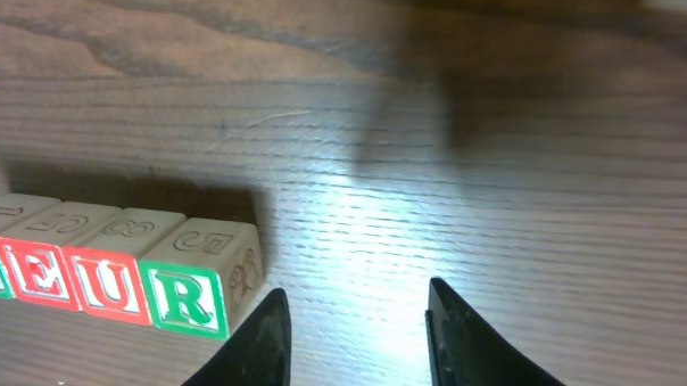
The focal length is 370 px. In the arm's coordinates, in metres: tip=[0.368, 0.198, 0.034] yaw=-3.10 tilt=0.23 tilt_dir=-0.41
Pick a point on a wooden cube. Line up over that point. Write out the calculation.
Wooden cube: at (29, 243)
Where the gripper would land: (372, 238)
Error right in the picture ~ -0.117 m
Error up in the picture ~ 0.000 m
Picture right, in the arm's axes = (cos(yaw), sin(yaw)) = (cos(-3.10), sin(-3.10)) = (-0.999, -0.042)
Picture up, in the arm's axes = (-sin(yaw), cos(yaw)) = (0.042, -0.999)
Move = error right * picture right + error up * picture up = -0.117 * (-0.999, -0.042) + 0.000 * (0.042, -0.999) = (0.117, 0.005) m
Target = tip + move = (0.368, 0.198) + (0.117, 0.005) = (0.485, 0.203) m
Distance to move = sqrt(0.117**2 + 0.005**2) = 0.117 m
Lined up before moving (within 0.02 m)? 0.117 >= 0.02, so no
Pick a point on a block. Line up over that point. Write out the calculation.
Block: at (200, 270)
Where the gripper would land: (372, 238)
Error right in the picture ~ -0.050 m
Error up in the picture ~ -0.002 m
Picture right, in the arm's axes = (cos(yaw), sin(yaw)) = (cos(-3.10), sin(-3.10)) = (-0.999, -0.042)
Picture up, in the arm's axes = (-sin(yaw), cos(yaw)) = (0.042, -0.999)
Move = error right * picture right + error up * picture up = -0.050 * (-0.999, -0.042) + (-0.002) * (0.042, -0.999) = (0.050, 0.004) m
Target = tip + move = (0.368, 0.198) + (0.050, 0.004) = (0.418, 0.202) m
Distance to move = sqrt(0.050**2 + 0.004**2) = 0.050 m
Lined up before moving (within 0.02 m)? 0.050 >= 0.02, so no
